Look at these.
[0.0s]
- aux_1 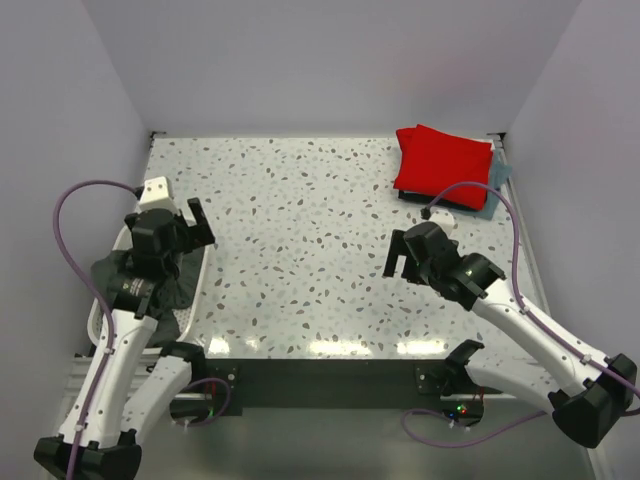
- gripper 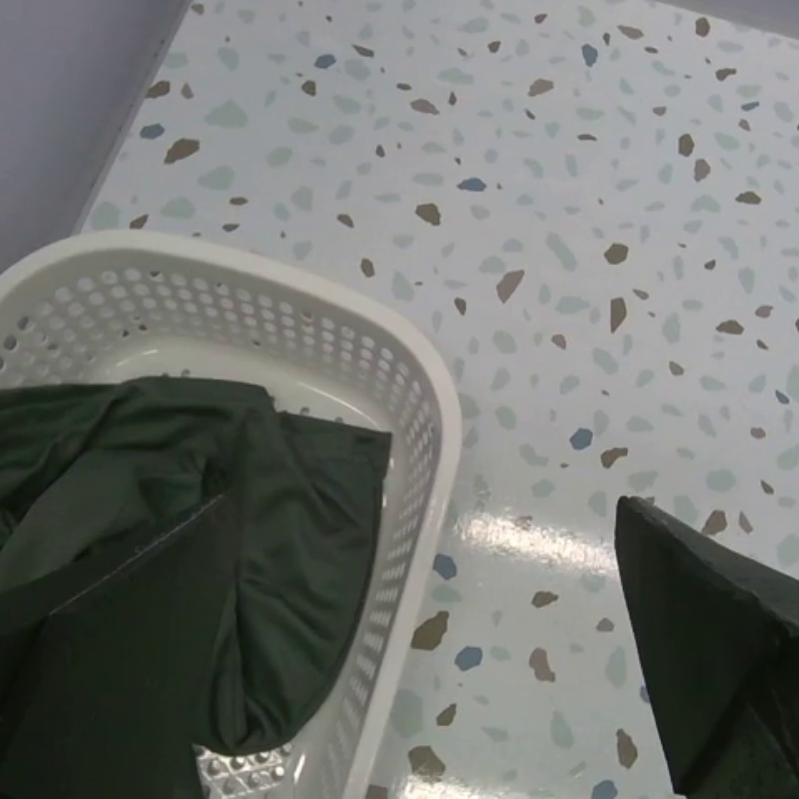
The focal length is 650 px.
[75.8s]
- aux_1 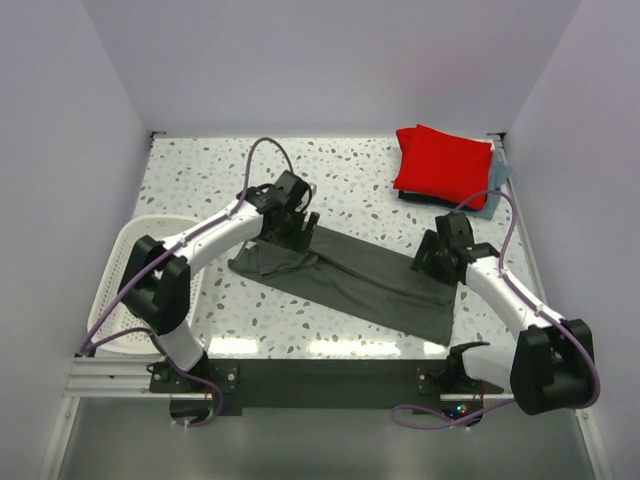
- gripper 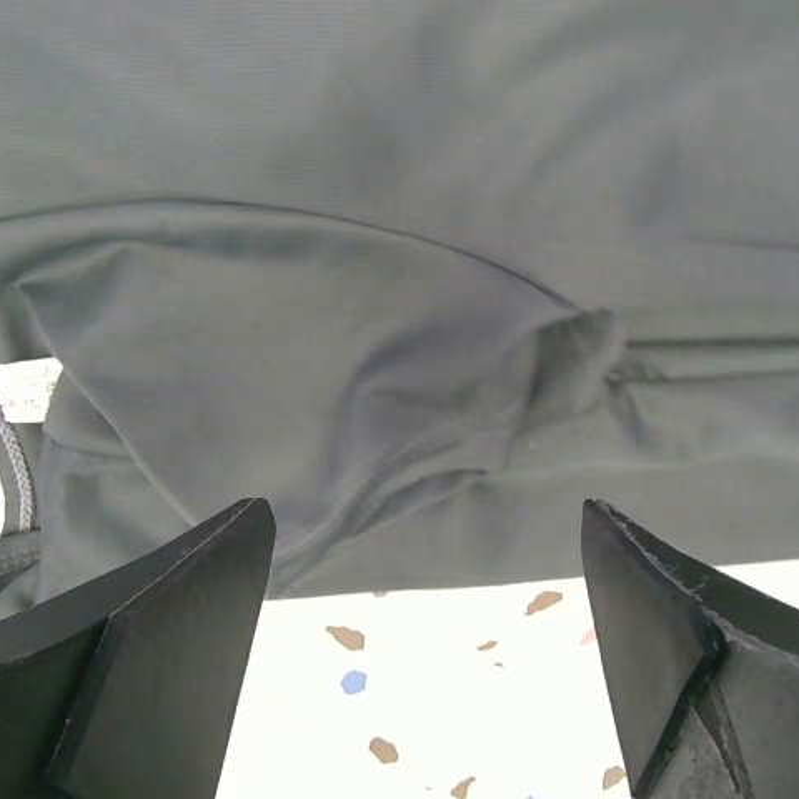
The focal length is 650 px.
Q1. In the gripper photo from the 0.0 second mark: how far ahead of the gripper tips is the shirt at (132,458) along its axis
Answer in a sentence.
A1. The approach depth from the fingertips to the shirt at (132,458) is about 12.9 centimeters.

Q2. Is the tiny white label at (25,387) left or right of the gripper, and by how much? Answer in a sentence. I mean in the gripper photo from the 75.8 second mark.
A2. The arm's lateral step to align the jaws with the tiny white label at (25,387) is 13.6 centimeters to the left.

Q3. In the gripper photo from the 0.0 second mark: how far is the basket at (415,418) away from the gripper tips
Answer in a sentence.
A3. From the end effector fingertips to the basket at (415,418) it is 20.1 centimeters.

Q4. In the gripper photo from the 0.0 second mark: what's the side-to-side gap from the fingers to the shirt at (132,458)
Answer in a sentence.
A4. The TCP must translate sideways to align with the shirt at (132,458), by 16.6 centimeters to the left.

